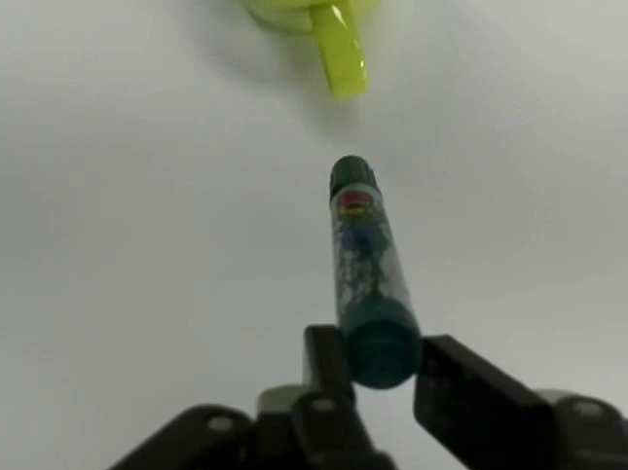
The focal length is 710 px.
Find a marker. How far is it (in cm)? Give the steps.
Location: (368, 254)
Edge pixels: (335, 282), (400, 263)
Apparent span = √((400 - 335)² + (282 - 263)²) = 68 px
Actual span ≈ 1.8 cm
Distance = focal length · actual span / apparent span = 710 · 1.8 / 68 = 18.8 cm
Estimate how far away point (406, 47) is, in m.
0.360
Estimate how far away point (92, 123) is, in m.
0.385
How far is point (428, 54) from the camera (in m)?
0.359
